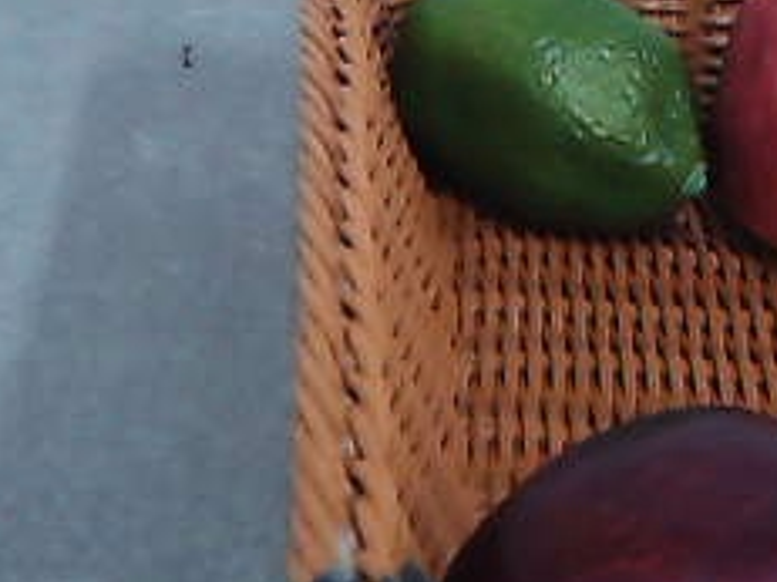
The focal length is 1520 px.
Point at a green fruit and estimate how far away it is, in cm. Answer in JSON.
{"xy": [546, 99], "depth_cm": 34.7}
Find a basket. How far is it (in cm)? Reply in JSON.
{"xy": [462, 344], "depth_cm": 33.2}
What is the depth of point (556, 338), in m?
0.340
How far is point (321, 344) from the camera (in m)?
0.243
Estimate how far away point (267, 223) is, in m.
0.391
